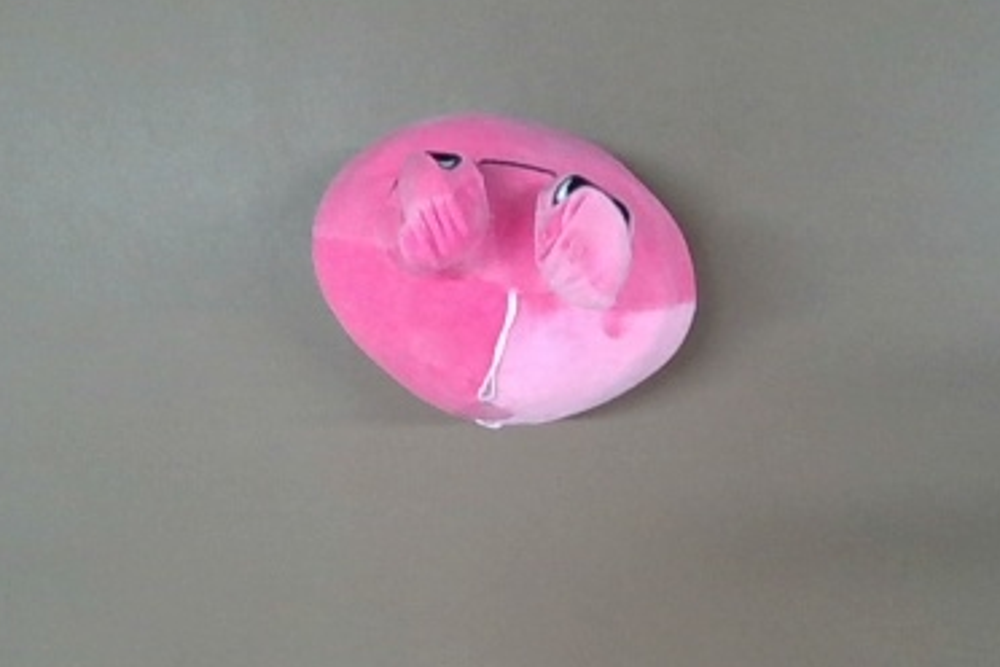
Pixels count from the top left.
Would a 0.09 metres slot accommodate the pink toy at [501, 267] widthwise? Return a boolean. false
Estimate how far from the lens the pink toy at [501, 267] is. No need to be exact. 0.45 metres
